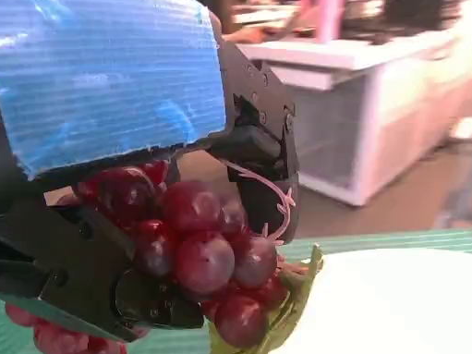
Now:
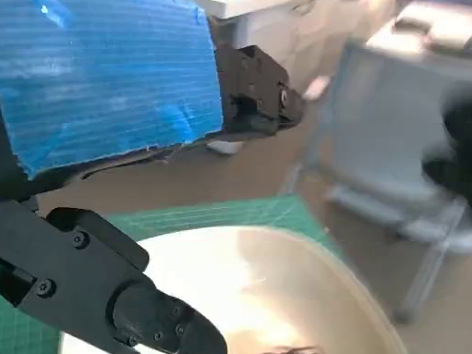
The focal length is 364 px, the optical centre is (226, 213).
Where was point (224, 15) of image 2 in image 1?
[353, 67]
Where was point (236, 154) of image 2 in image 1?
[367, 208]
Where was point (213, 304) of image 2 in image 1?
[381, 338]
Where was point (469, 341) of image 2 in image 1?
out of view
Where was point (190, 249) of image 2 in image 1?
[352, 271]
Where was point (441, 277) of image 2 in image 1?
out of view
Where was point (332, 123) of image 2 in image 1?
out of view
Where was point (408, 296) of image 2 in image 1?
out of view
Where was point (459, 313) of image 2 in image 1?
out of view
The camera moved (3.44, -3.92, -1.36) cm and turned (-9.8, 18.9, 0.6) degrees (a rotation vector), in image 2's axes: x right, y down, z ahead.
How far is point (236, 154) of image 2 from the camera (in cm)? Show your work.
Same point in image 1: (367, 208)
Lens distortion: small
Corrected for the turn = (367, 208) rotated by (9.8, -18.9, -0.6) degrees = (241, 146)
Parallax in y = 146 - 154 = -8 px, too small to triangulate
Depth by eye ≈ 196.4 cm
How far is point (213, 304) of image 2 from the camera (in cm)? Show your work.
Same point in image 1: (381, 338)
Lens distortion: small
Corrected for the turn = (381, 338) rotated by (9.8, -18.9, -0.6) degrees = (250, 264)
Parallax in y = 264 - 304 = -40 px
Pixels from centre = 264 - 213 = 51 px
Depth = (focal length * move down - pixels from centre * move ahead) / parallax = (364 * (-3.92) - 51 * (-1.36)) / (-40) = (-1426.88 - (-69.36)) / (-40) = -1357.52 / (-40) = 33.9 cm
